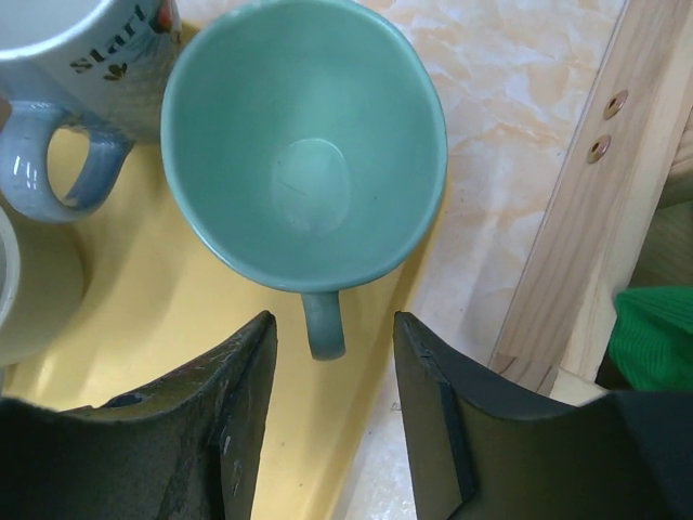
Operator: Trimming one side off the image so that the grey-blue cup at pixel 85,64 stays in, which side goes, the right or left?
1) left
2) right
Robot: 2)
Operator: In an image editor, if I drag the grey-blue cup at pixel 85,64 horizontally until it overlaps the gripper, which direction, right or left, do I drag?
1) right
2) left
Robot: 1)
